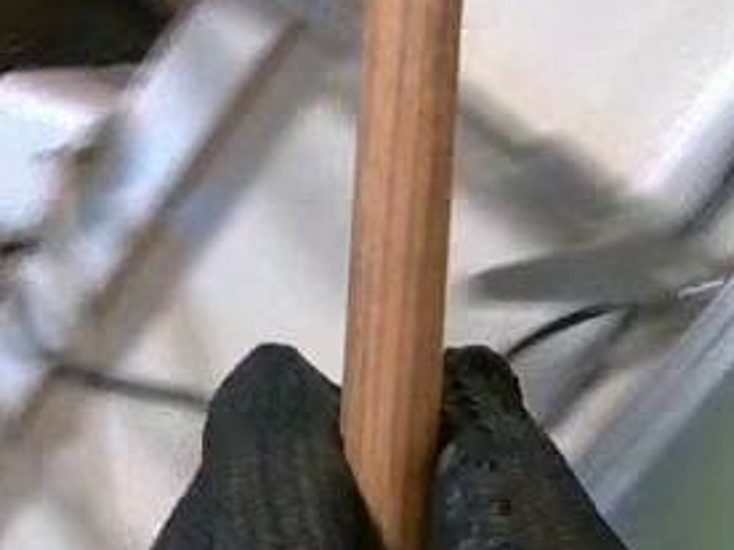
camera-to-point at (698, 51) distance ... 470 mm
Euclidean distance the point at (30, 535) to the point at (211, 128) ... 226 mm
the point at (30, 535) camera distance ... 515 mm
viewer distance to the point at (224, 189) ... 487 mm
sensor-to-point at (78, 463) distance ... 508 mm
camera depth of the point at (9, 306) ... 469 mm
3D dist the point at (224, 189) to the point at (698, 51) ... 216 mm
